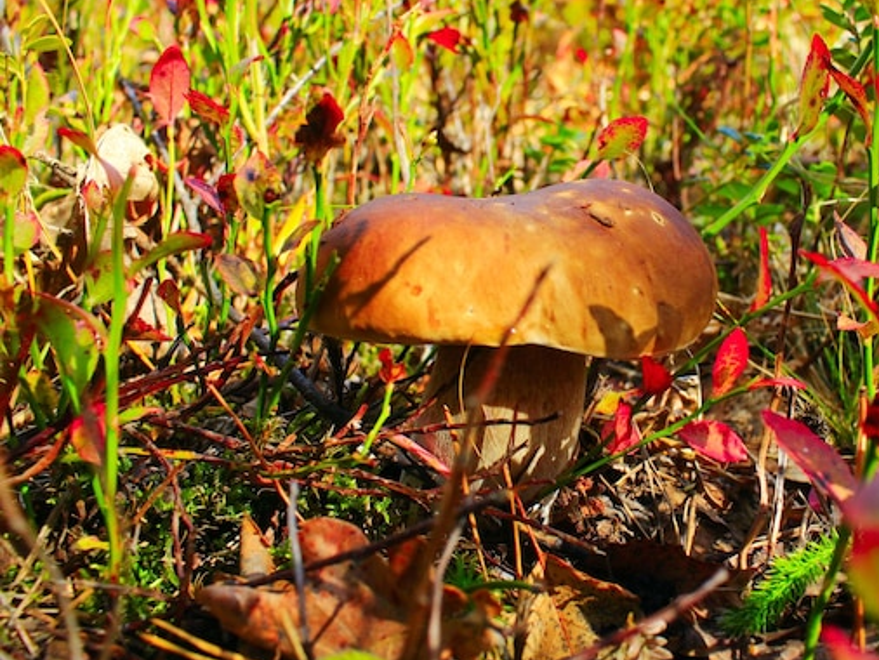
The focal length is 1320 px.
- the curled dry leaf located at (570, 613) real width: 3.3 centimetres
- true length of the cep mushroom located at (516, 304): 11.0 centimetres
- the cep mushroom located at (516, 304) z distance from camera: 34.7 centimetres
